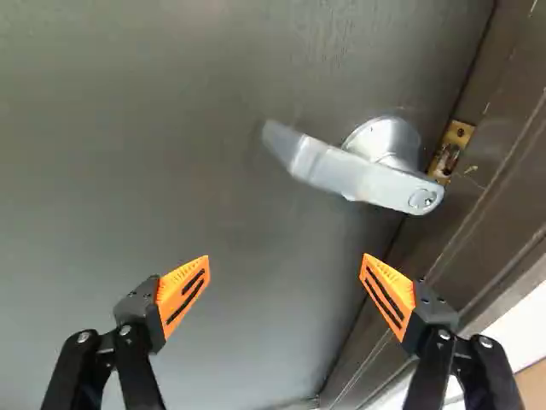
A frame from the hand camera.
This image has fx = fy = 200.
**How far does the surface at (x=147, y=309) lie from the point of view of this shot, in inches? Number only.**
4.5

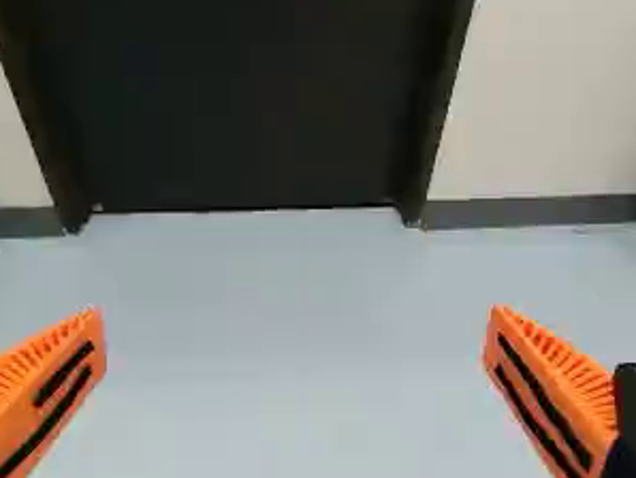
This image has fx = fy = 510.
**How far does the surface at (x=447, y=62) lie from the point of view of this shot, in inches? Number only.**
45.2

